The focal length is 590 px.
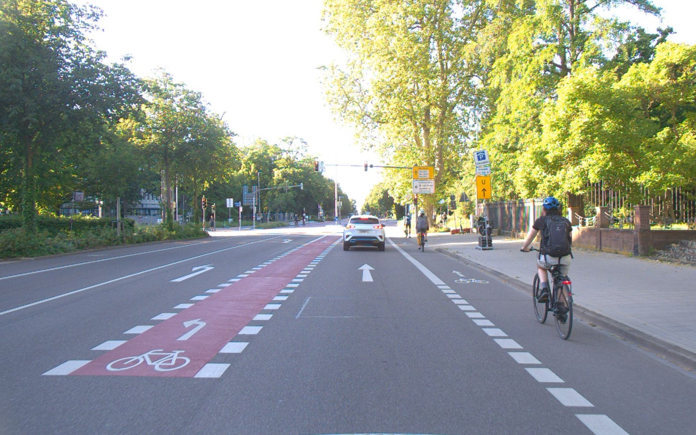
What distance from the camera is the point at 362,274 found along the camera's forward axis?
586 inches

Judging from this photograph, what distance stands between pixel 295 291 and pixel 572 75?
1363cm

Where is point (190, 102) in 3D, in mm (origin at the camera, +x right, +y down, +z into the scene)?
(-10463, -7239, 39375)

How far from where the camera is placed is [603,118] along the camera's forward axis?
65.0 ft

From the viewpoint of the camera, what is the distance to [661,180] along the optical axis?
20214mm

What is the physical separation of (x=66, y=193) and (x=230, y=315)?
40658mm

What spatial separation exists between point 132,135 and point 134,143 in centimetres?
342

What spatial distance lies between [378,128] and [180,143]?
1991 cm

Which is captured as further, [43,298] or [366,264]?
[366,264]

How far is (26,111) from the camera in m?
22.3

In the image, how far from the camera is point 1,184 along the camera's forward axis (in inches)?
1507

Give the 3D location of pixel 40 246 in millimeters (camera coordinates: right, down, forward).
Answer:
(-12509, 1111, 24243)

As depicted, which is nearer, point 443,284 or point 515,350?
point 515,350

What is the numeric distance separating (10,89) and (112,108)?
13.9 feet

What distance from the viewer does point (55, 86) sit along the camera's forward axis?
2171 cm

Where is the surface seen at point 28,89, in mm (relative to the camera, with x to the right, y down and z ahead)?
(-12222, -4647, 22737)

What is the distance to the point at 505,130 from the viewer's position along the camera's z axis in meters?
30.7

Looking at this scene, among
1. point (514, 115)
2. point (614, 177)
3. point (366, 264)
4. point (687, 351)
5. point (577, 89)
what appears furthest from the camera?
point (514, 115)

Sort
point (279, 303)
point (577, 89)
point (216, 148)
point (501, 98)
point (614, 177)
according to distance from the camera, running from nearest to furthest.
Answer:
point (279, 303), point (577, 89), point (614, 177), point (501, 98), point (216, 148)

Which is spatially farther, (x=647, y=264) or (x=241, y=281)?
(x=647, y=264)

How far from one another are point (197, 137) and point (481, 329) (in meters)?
34.0

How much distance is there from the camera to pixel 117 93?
24573mm

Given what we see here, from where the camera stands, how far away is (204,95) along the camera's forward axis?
42397 millimetres
